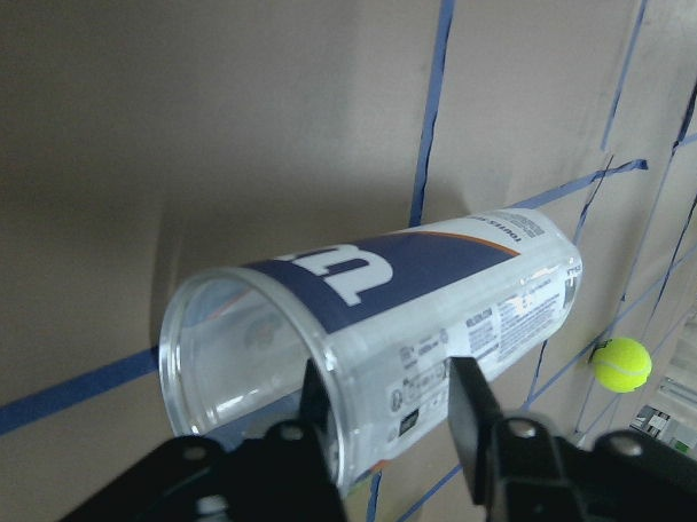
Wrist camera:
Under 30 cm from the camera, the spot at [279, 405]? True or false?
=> True
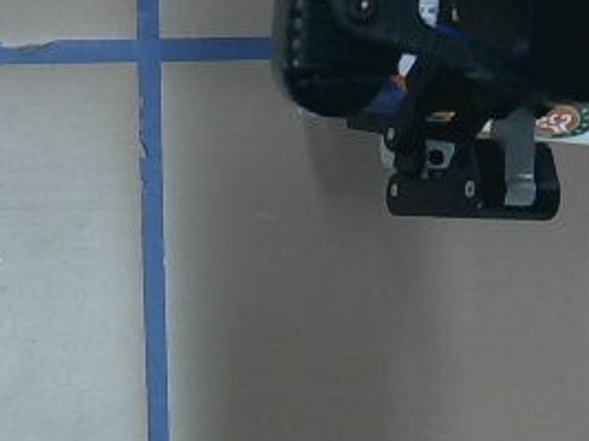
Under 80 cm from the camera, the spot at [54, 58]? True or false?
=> True
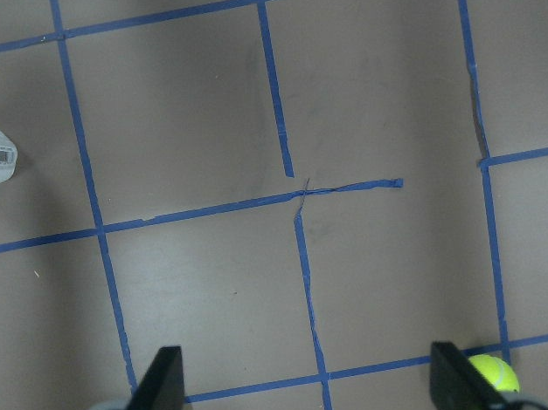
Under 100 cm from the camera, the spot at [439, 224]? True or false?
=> True
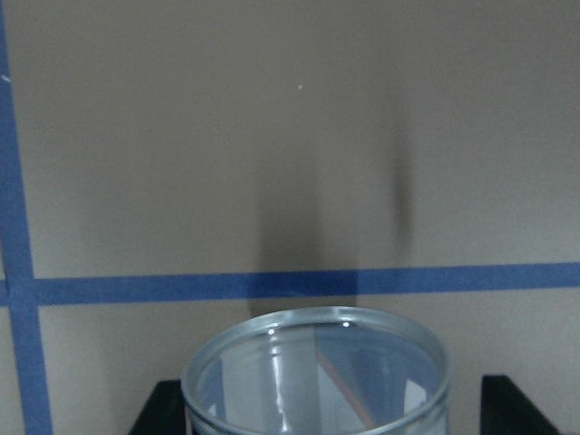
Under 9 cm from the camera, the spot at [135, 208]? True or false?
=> False
